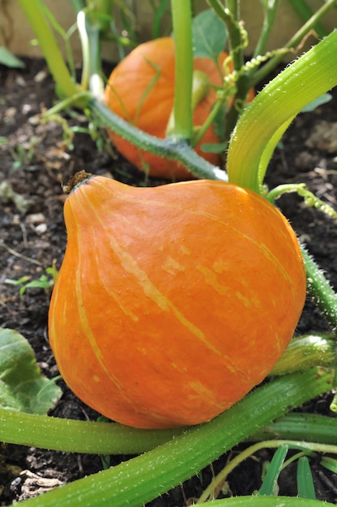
Q1. camera to the green leaf located at (208, 35) distance pls
Reply in plain English.
A1. 871 mm from the camera.

Q2. Find the depth of the green vine stem located at (157, 144). Reply in plain English.
A2. Its depth is about 793 mm.

Q3. What's the depth of the pumpkin stem located at (196, 96) in this frame? Reply in plain English.
A3. Maybe 867 mm.

